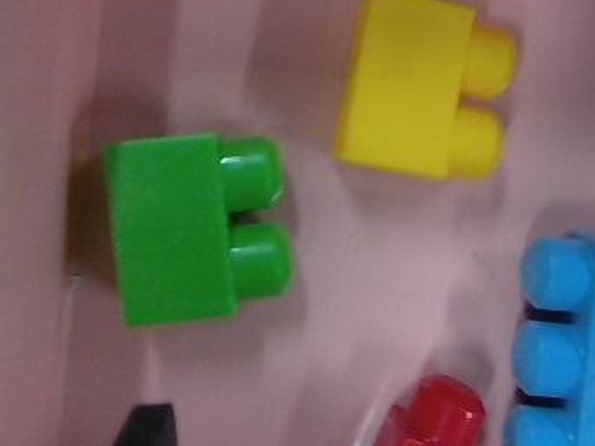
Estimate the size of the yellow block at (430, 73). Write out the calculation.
True size ≈ 6.1 cm
Endpoints: (413, 172), (444, 2)
Size in the image = √((444 - 413)² + (172 - 2)²) = 173 px
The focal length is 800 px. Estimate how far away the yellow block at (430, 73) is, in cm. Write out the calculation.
Distance = focal length × true size / size in the image = 800 × 6.1 / 173 = 28.2 cm
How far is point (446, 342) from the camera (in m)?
0.315
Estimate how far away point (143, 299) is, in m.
0.271
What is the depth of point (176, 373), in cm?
30.4
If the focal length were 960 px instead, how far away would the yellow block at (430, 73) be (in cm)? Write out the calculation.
Distance = focal length × true size / size in the image = 960 × 6.1 / 173 = 33.8 cm
